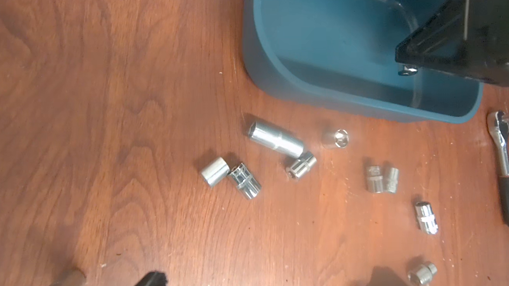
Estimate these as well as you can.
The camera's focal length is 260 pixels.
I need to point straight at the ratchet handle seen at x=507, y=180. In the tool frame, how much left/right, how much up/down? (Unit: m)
0.317 right and 0.130 down
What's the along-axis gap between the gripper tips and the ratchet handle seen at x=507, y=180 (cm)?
21.9
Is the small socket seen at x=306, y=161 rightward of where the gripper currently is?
yes
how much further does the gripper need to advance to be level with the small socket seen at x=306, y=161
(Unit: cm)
13.2
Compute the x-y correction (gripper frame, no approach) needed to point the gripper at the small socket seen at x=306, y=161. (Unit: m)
0.030 right and 0.042 down
